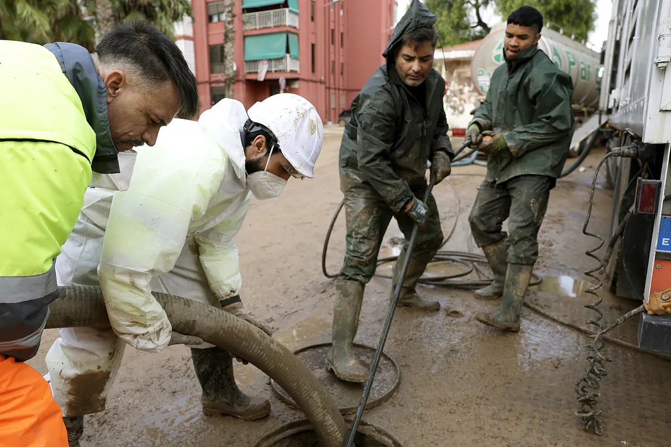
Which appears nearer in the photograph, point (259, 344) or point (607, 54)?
point (259, 344)

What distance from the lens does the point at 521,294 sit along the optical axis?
3.47 meters

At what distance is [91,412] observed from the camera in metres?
2.16

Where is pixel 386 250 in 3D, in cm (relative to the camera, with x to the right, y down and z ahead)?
(58, 30, 562)

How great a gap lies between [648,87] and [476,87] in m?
8.90

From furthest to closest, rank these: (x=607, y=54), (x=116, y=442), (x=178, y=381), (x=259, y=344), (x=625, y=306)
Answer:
(x=607, y=54)
(x=625, y=306)
(x=178, y=381)
(x=116, y=442)
(x=259, y=344)

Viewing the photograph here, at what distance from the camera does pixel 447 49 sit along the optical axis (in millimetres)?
14195

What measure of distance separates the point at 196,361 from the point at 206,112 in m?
1.32

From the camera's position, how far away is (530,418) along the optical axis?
2615 mm

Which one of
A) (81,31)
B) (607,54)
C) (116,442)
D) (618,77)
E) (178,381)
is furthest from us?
(81,31)

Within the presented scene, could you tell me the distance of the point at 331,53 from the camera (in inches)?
1131

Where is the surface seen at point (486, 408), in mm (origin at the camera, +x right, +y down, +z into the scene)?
(831, 1023, 2707)

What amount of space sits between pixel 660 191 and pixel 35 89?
7.95 feet

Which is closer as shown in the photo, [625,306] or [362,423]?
[362,423]

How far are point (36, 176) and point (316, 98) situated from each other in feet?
88.4

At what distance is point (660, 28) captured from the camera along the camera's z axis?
2.19m

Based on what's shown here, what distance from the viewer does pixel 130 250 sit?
5.48ft

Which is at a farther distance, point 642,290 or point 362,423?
point 642,290

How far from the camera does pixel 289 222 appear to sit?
22.1 ft

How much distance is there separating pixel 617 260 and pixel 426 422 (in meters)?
2.42

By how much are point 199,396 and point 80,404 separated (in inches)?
32.7

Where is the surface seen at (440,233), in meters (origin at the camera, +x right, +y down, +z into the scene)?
(0.80, 0.08, 3.71)

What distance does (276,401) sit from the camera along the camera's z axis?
112 inches
